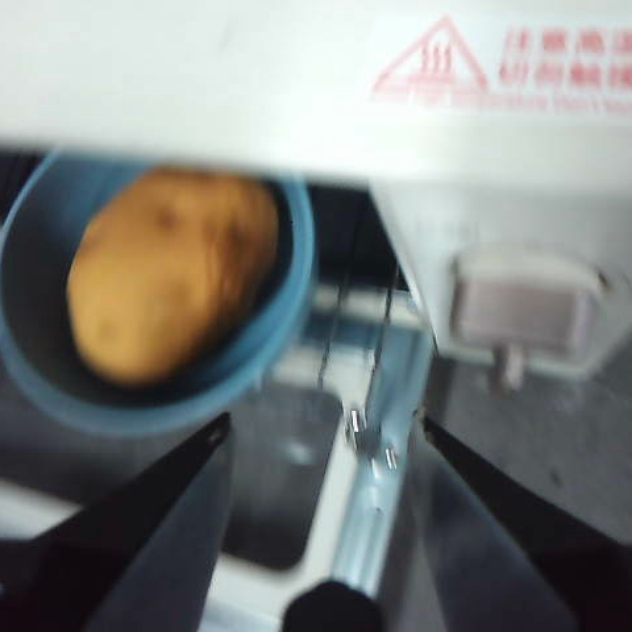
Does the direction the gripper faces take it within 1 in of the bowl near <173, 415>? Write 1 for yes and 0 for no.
0
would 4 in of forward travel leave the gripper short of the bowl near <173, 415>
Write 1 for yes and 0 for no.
0
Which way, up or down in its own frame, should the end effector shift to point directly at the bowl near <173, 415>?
down
